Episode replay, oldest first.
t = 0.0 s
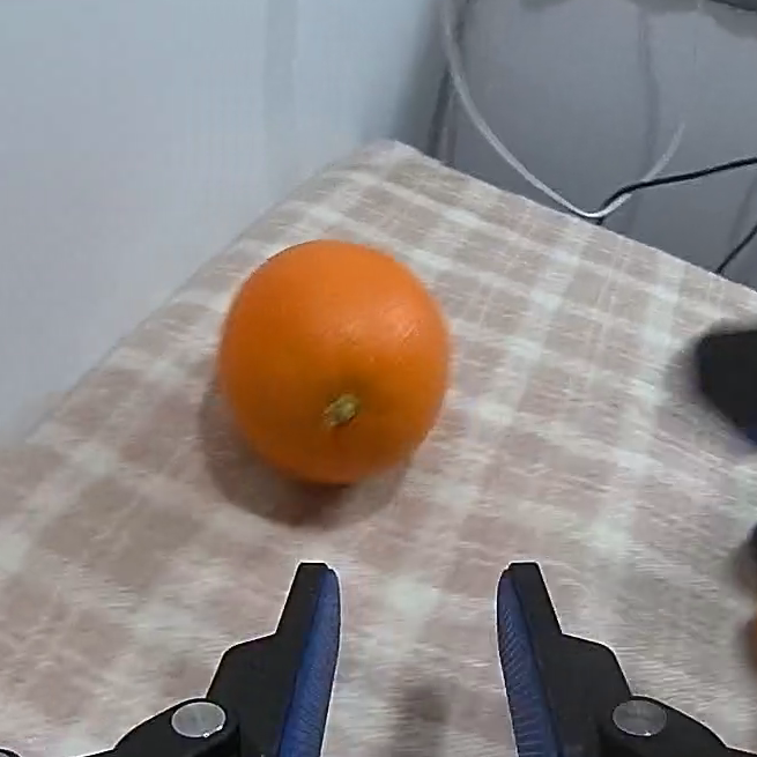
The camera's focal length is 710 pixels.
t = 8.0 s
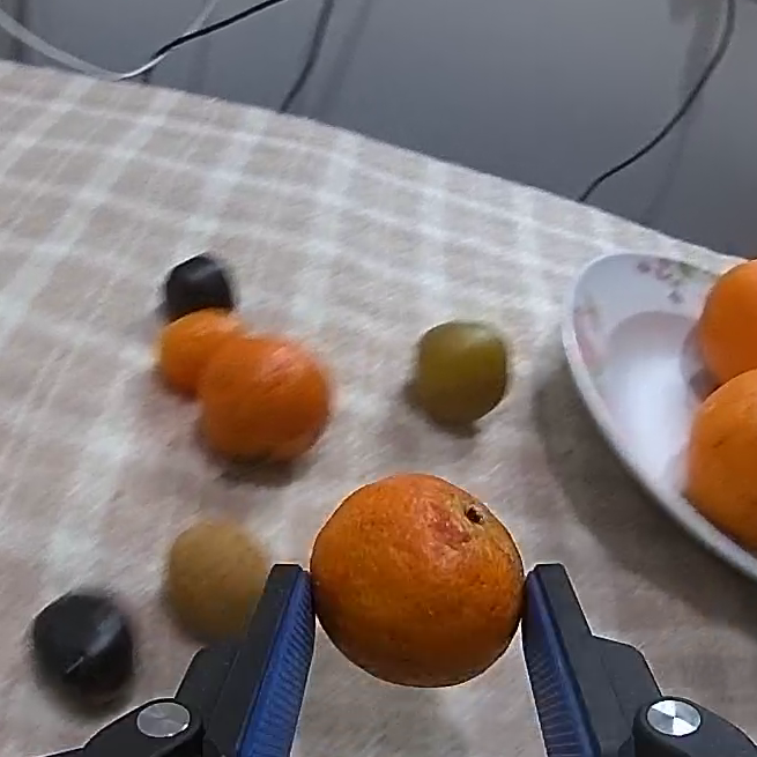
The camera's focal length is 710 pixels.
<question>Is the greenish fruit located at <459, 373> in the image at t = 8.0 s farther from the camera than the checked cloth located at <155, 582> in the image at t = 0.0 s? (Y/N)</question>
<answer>Y.</answer>
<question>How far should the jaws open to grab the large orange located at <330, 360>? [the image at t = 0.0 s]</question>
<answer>6.3 centimeters.</answer>
